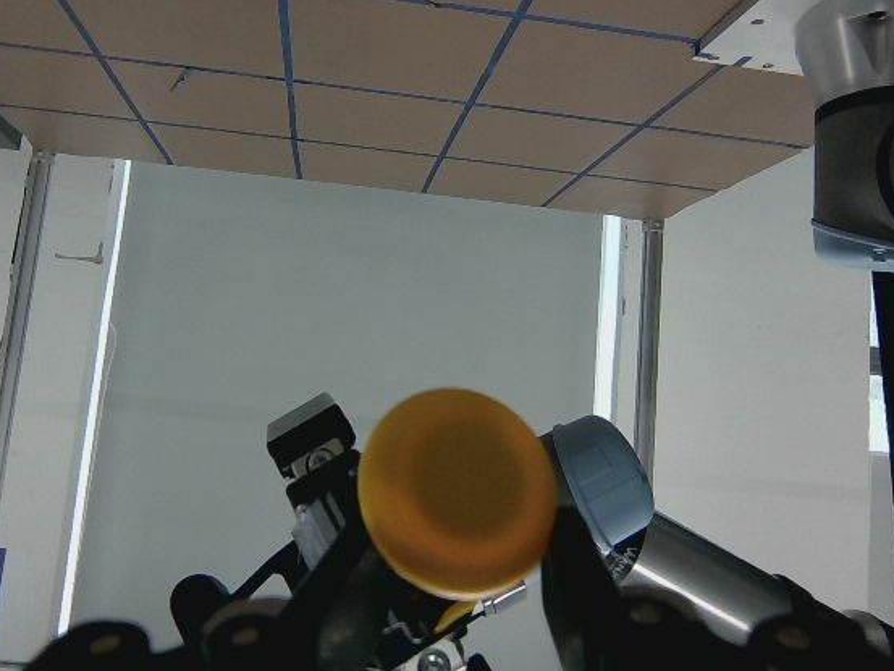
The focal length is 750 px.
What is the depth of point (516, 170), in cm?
125.7
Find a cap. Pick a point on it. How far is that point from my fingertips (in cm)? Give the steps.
Where the fingertips would meet: pixel (456, 553), depth ≈ 16.0 cm
Cap: pixel (456, 481), depth ≈ 14.6 cm
Ahead = object depth - fingertip depth = 14.6 - 16.0 = -1.4 cm
Right of the fingertips ≈ -0.1 cm
Down from the fingertips ≈ -1.9 cm
Total distance = √(ahead² + right² + down²) = √((-1.4)² + (-0.1)² + (-1.9)²) = 2.4 cm
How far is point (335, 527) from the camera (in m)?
0.221
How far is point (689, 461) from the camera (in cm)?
258.7
